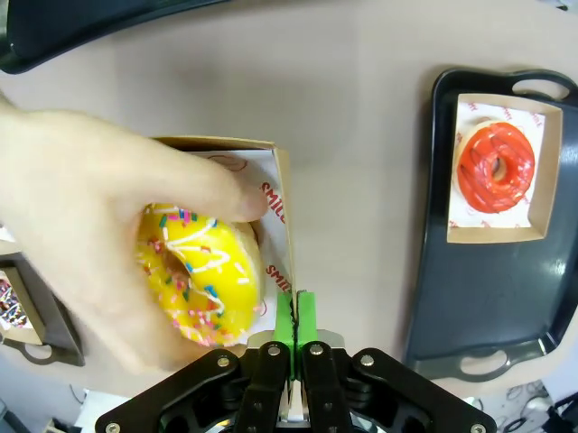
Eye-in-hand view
For the point at (326, 129) versus the point at (464, 306), the deeper object is the point at (464, 306).
In this photo, of the point at (262, 391) and the point at (396, 51), the more distant one is the point at (396, 51).
The depth of the point at (421, 39) is 25 centimetres.
The scene depth at the point at (303, 16) is 25 centimetres.
As the crow flies, the point at (421, 39) to the point at (517, 41) is 11 centimetres.
Along the camera's viewing axis, the point at (517, 41) is 23 centimetres out.
